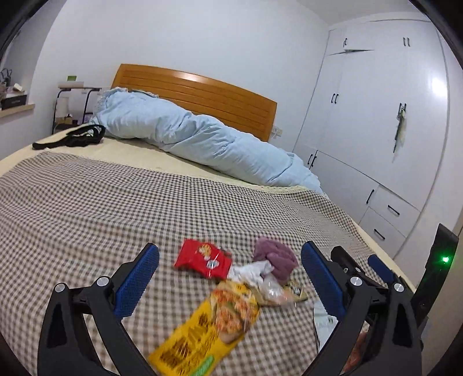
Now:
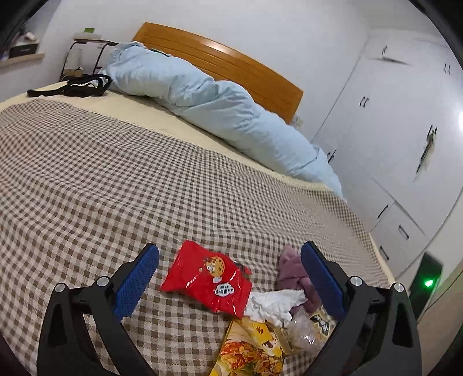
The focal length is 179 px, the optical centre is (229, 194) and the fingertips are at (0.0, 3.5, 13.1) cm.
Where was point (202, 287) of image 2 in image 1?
[198, 262]
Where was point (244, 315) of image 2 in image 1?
[227, 278]
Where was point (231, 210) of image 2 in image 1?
[216, 219]
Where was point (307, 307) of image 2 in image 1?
[276, 274]
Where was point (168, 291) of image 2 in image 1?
[178, 266]
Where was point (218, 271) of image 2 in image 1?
[207, 253]
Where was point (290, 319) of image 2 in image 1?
[262, 281]
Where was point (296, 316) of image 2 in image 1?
[266, 279]
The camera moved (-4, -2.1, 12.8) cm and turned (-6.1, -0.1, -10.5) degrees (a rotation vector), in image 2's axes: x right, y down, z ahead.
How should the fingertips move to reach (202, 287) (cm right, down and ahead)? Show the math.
In image 1: (198, 262)
Lens distortion: too large to triangulate
Estimated depth ≈ 15.8 cm
Right of the camera ≈ -2.6 cm
Down from the camera ≈ 9.1 cm
From the fingertips = (right, down, depth) - fingertips = (-2.6, 9.1, 15.8) - (0.0, 3.5, 13.1) = (-2.6, 5.6, 2.7) cm
Would the fingertips close on that exact spot? no
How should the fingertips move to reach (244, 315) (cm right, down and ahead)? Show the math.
In image 1: (227, 278)
Lens distortion: too large to triangulate
Estimated depth ≈ 15.6 cm
Right of the camera ≈ 1.6 cm
Down from the camera ≈ 12.7 cm
From the fingertips = (right, down, depth) - fingertips = (1.6, 12.7, 15.6) - (0.0, 3.5, 13.1) = (1.6, 9.2, 2.5) cm
Would the fingertips close on that exact spot? no
